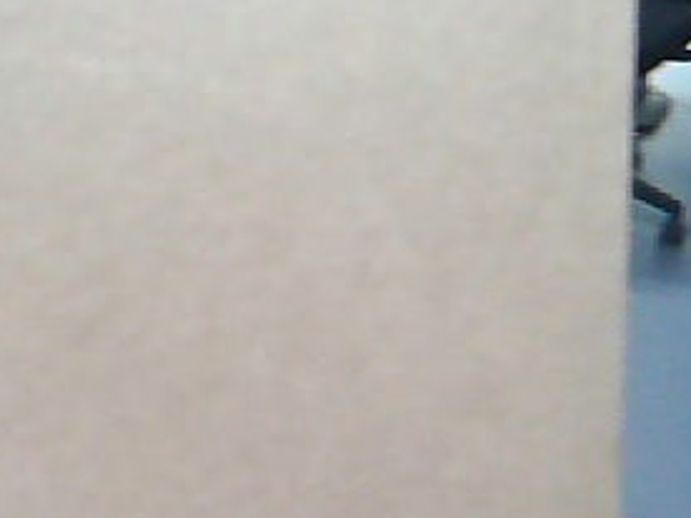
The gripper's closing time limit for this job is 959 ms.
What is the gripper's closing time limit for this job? 959 ms
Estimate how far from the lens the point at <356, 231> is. 83 millimeters
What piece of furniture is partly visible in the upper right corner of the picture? an office chair
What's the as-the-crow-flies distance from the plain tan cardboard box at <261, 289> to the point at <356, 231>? 7 millimeters
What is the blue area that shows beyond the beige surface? the floor
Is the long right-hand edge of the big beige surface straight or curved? straight
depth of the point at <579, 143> 87 millimeters
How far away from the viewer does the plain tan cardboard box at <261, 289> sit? 82 millimeters
